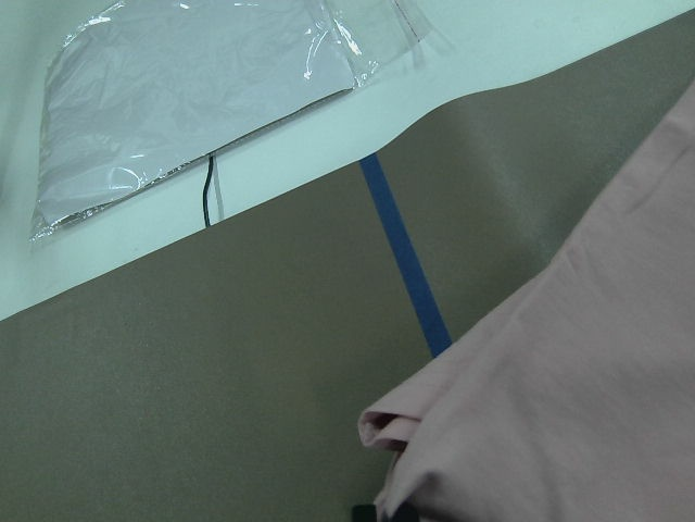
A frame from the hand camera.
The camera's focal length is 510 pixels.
1. Is distance camera to point [96, 454] smaller than 20 cm? Answer yes or no.
no
2. Is distance camera to point [95, 264] smaller than 60 cm? Answer yes or no.
yes
3. Is distance camera to point [298, 489] smaller than 9 cm? Answer yes or no.
no
4. Is distance camera to point [539, 210] smaller than 11 cm? Answer yes or no.
no
5. Is distance camera to point [7, 302] smaller than 26 cm? Answer yes or no.
no
6. Is distance camera to point [631, 119] smaller than 37 cm? Answer yes or no.
yes
